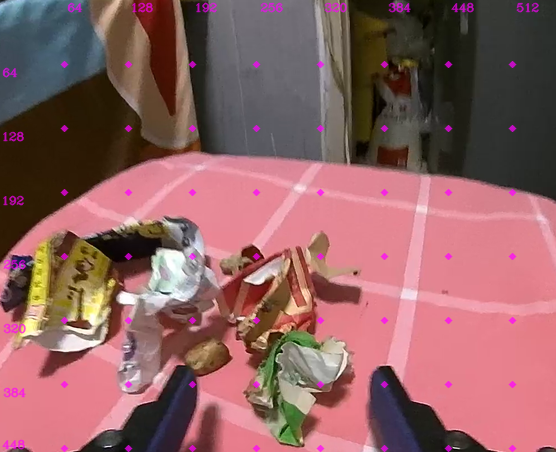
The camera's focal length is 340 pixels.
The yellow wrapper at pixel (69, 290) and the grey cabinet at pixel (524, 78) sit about 110.3 cm from each other.
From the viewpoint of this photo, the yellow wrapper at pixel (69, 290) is 16.3 cm away.
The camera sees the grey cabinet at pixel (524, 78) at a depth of 73.1 cm.
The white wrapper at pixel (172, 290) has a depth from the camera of 13.8 cm.
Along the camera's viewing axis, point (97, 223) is 25.8 cm out.
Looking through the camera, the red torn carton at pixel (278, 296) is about 15.2 cm away.
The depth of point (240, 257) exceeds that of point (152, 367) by 7.4 cm.
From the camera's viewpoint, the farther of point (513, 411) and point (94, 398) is point (94, 398).
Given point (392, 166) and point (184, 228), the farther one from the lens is point (392, 166).
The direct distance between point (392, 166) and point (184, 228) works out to 145.7 cm.
